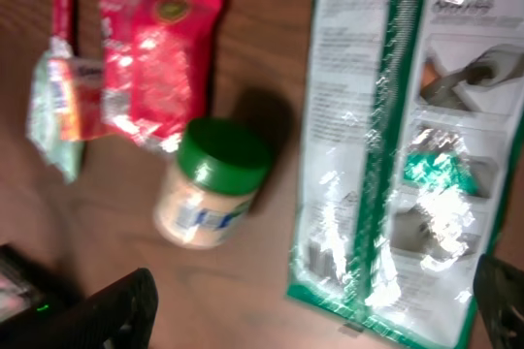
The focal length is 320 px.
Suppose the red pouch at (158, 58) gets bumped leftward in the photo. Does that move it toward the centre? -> no
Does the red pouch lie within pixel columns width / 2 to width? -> no
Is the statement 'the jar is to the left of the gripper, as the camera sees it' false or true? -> true
